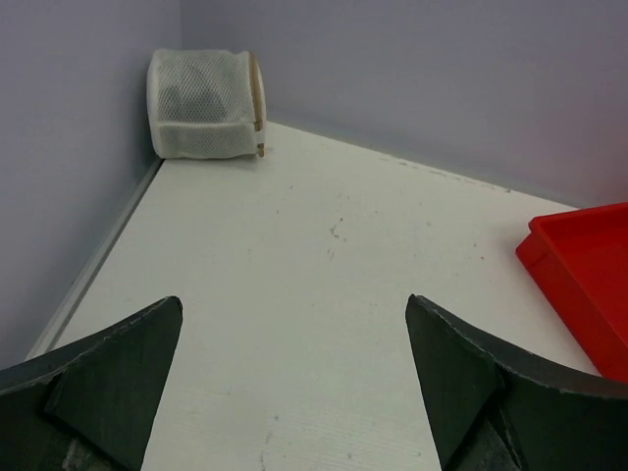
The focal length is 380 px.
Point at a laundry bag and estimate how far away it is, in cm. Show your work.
Position in the image: (203, 93)
Opposite edges: (147, 104), (264, 104)
Apparent size = 264 - 147 = 117 px
Actual size: about 16.9 cm
Distance from the camera = focal length * actual size / apparent size = 380 * 16.9 / 117 = 54.9 cm
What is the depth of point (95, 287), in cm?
48.0
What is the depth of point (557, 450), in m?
0.061
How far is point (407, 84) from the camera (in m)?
0.691
